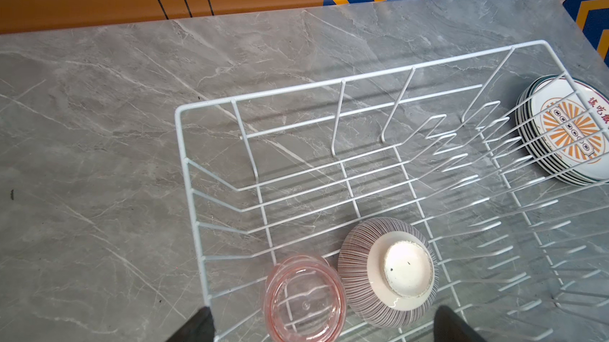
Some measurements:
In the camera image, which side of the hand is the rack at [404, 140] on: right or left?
Right
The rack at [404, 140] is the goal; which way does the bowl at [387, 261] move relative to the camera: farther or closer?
Farther
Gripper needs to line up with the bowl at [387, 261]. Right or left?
Right
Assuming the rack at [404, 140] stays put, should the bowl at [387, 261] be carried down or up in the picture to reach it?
Up
